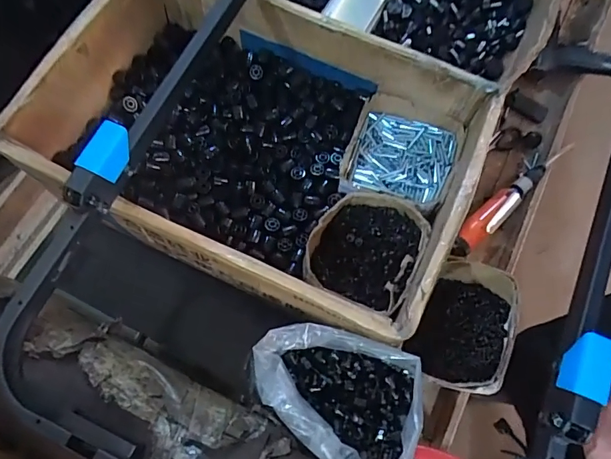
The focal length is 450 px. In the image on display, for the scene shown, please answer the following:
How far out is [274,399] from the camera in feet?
1.454

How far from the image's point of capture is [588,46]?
0.786m

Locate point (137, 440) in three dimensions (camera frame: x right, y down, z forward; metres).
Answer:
(-0.150, 0.188, 0.406)

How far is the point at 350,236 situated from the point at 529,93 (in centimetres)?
44.8

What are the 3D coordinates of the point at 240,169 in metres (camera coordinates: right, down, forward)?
(-0.095, -0.088, 0.664)

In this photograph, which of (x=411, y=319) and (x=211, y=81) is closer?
(x=411, y=319)

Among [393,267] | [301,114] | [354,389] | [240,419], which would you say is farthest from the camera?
[301,114]

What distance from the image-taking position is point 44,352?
1.403 ft

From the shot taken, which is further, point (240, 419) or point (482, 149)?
point (482, 149)

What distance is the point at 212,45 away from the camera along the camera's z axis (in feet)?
2.343

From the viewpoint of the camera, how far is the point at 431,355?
0.626 metres

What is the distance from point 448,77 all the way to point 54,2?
131.4 cm

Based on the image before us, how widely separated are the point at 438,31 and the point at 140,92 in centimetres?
50.2

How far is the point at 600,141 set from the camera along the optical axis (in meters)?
1.156

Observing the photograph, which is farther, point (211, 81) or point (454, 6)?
point (454, 6)

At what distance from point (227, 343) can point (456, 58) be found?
1.931 ft

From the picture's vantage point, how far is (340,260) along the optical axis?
62.3 cm

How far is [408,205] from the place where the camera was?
1.957 ft

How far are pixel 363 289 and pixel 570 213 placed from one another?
3.198ft

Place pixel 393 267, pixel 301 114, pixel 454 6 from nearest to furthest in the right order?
pixel 393 267, pixel 301 114, pixel 454 6

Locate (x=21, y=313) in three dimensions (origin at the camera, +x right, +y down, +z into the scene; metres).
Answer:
(-0.255, 0.075, 0.408)

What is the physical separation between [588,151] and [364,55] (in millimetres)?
847

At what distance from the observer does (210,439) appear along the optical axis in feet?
1.314
